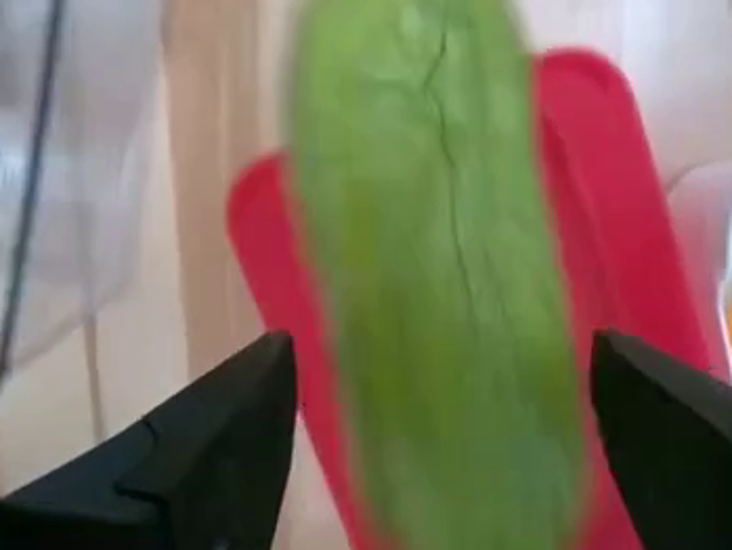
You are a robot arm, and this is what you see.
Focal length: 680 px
Q: What's the camera depth reading for the red bin located at (623,225)?
A: 8.0 inches
Q: Where along the depth axis is the spot at pixel (718,391), counting from the camera?
A: 3.2 inches
Q: What's the depth of the spot at pixel (684,278) in this frame?
A: 7.9 inches
Q: Compute the depth of the spot at pixel (242,471) in camera coordinates.
A: 3.0 inches
